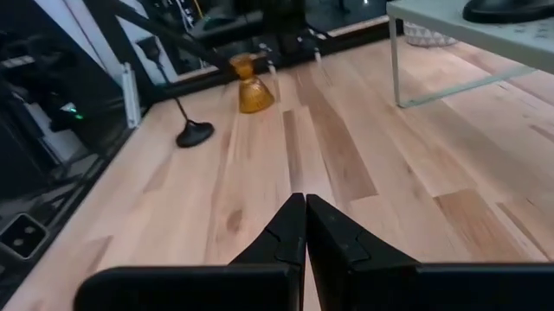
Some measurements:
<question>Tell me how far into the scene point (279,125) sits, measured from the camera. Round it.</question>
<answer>18 in</answer>
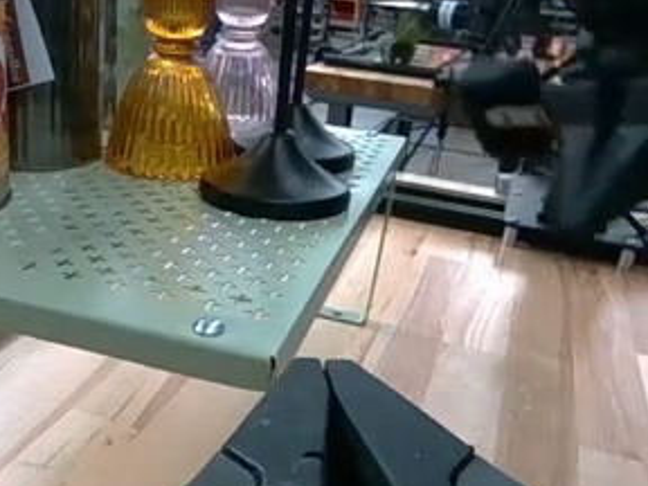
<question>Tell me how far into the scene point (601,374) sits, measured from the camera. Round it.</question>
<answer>20 in</answer>
